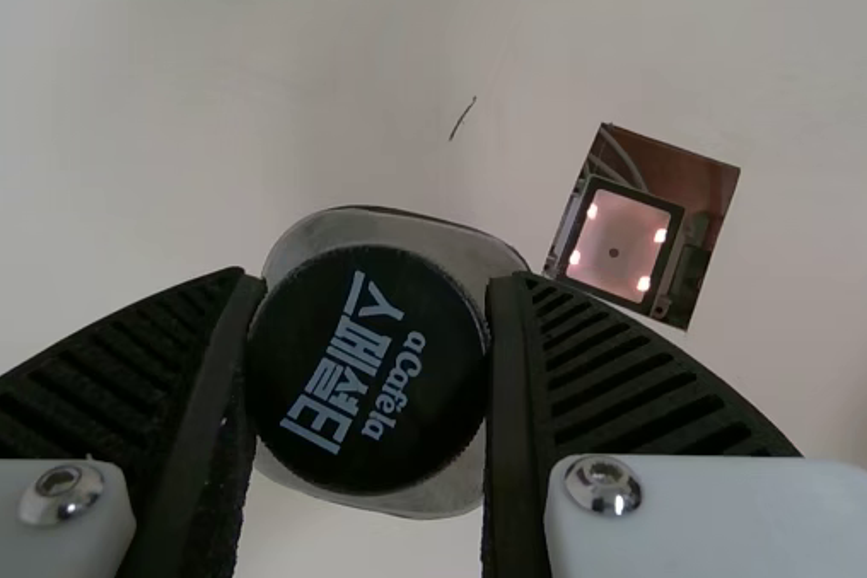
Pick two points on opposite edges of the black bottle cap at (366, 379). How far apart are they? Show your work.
Real span ≈ 3.8 cm
Edges: (366, 246), (366, 493)
Apparent span = 493 - 246 = 247 px
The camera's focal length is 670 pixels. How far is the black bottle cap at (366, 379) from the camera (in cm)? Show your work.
Distance from the camera = focal length * real span / apparent span = 670 * 3.8 / 247 = 10.3 cm
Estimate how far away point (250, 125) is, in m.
0.304
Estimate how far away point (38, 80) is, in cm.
32.4
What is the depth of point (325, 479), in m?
0.102
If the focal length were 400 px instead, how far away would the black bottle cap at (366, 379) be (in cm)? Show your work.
Distance from the camera = focal length * real span / apparent span = 400 * 3.8 / 247 = 6.2 cm
